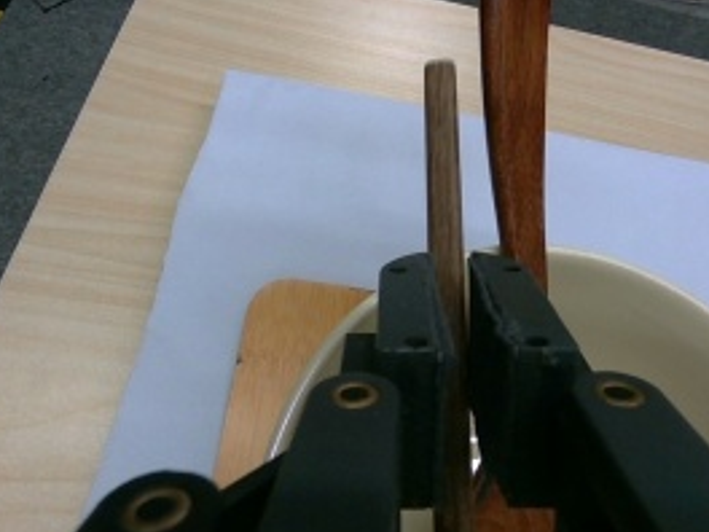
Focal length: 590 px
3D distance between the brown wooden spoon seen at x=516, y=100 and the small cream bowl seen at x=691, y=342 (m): 0.075
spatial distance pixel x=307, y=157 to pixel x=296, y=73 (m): 0.065
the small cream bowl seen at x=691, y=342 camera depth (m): 0.131
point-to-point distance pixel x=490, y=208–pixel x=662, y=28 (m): 1.468
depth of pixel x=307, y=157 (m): 0.222
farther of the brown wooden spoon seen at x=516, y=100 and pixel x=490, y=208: pixel x=490, y=208
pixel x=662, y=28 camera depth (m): 1.374
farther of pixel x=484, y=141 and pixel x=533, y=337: pixel x=484, y=141
